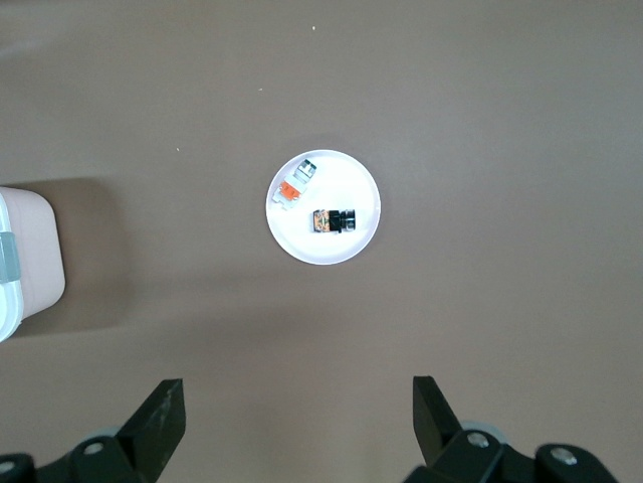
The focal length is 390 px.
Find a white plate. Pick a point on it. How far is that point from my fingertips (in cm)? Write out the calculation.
Where the fingertips would meet: at (298, 384), depth: about 16.4 cm
White plate: at (343, 185), depth: about 63.4 cm
Forward = object depth - fingertip depth = 63.4 - 16.4 = 47.0 cm
Right of the fingertips: about 4.2 cm
Down from the fingertips: about -15.3 cm
Straight-line distance = sqrt(forward^2 + right^2 + down^2) = sqrt(47.0^2 + 4.2^2 + (-15.3)^2) = 49.6 cm
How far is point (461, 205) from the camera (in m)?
0.638
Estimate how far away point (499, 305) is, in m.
0.653
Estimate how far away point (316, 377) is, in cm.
66.8
